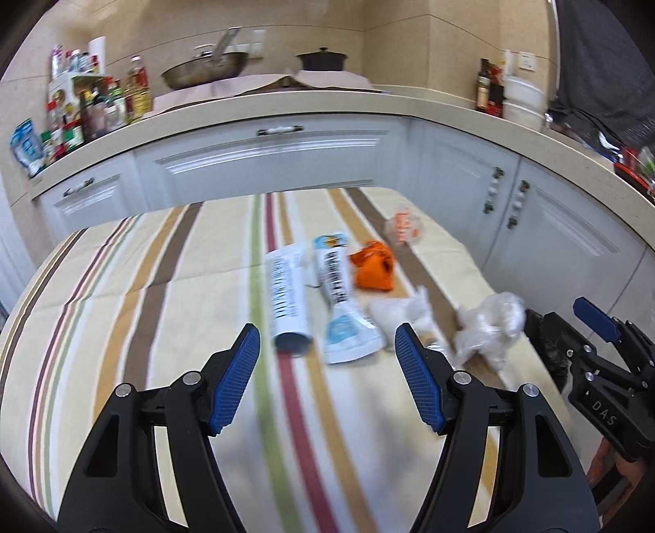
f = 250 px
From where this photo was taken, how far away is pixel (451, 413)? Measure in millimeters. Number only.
62

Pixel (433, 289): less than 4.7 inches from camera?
No.

